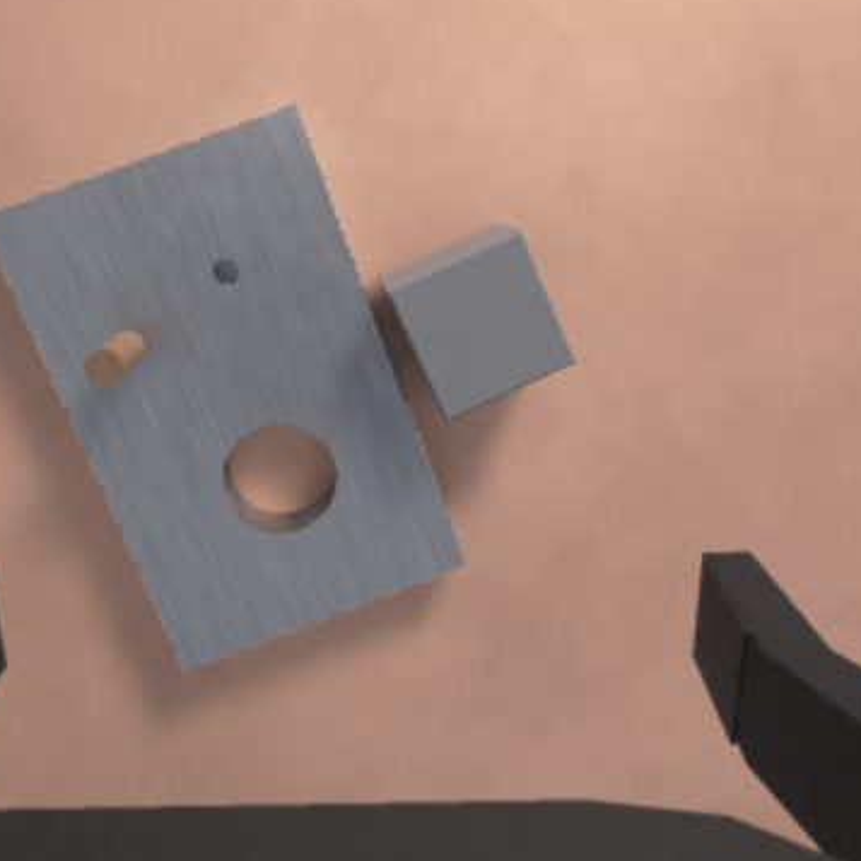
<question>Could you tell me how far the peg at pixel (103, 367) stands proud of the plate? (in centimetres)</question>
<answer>3</answer>
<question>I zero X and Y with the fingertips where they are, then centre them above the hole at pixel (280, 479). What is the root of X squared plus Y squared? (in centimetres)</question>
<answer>3</answer>
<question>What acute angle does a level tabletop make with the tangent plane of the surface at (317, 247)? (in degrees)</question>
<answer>0</answer>
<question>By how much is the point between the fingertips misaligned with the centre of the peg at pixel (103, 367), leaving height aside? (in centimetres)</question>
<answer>5</answer>
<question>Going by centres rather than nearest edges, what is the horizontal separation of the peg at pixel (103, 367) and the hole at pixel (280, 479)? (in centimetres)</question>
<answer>5</answer>
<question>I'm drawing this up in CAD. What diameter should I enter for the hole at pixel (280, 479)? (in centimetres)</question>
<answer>3</answer>
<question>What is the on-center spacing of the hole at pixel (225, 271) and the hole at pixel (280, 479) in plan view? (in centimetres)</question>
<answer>6</answer>
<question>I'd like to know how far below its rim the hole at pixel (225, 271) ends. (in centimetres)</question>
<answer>1</answer>
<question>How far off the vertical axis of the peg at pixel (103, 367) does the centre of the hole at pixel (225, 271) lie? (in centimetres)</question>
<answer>3</answer>
